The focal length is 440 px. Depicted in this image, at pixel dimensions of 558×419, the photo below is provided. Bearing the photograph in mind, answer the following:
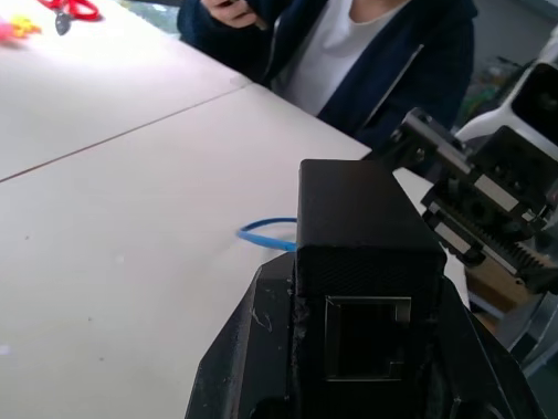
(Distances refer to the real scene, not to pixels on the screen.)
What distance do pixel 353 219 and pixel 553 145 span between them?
13.6 cm

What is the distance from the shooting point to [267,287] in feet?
0.255

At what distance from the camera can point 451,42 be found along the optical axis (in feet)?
2.504

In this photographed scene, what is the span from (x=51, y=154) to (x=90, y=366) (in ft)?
0.685

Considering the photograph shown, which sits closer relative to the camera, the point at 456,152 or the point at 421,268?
the point at 421,268

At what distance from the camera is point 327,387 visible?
0.065m

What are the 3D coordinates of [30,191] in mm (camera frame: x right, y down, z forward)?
(-178, -12, 319)

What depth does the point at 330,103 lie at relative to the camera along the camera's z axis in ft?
2.693

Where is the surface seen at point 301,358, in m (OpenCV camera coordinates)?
(0.003, 0.023, 0.065)

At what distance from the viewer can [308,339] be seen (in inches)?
2.56

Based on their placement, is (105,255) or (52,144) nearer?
(105,255)

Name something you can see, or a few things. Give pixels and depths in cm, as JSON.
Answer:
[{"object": "person", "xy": [367, 43], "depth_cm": 77.8}, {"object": "small black box", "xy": [360, 238], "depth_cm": 6.7}]

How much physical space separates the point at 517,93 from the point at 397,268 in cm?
13.4

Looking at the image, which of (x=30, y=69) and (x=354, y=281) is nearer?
(x=354, y=281)

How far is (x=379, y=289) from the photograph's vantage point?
0.064 metres

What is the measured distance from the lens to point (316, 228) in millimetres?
70

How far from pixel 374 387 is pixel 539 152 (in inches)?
5.92

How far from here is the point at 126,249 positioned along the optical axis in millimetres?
310
